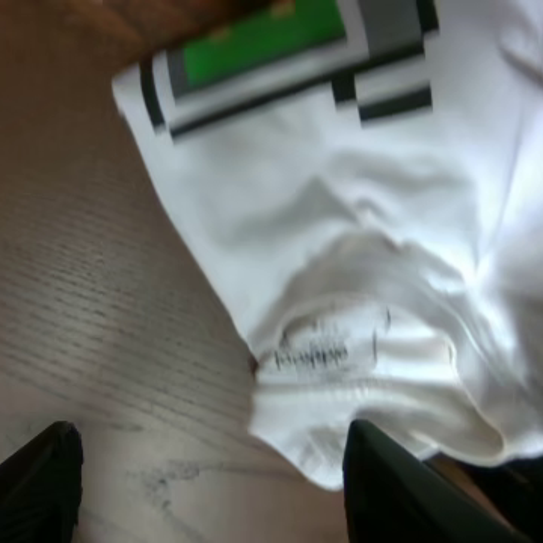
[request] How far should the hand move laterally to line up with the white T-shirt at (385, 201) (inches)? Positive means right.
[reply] 3
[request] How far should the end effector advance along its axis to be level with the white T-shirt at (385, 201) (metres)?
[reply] 0.11
